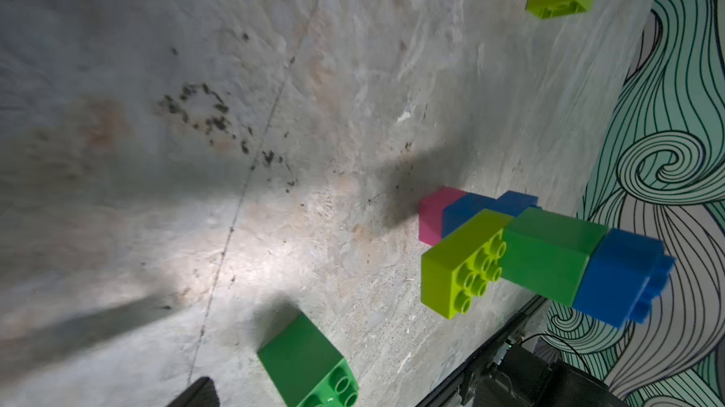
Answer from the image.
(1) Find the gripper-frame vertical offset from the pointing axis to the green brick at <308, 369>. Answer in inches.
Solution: Down by 1.1 inches.
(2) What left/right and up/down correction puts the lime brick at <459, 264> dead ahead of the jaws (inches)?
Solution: Right by 2.2 inches, then up by 0.6 inches.
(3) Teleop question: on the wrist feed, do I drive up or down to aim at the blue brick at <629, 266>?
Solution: Up.
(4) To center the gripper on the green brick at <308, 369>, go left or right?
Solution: Left.
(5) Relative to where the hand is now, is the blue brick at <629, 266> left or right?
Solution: Right.
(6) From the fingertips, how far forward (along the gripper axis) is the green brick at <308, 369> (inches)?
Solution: 1.1 inches.
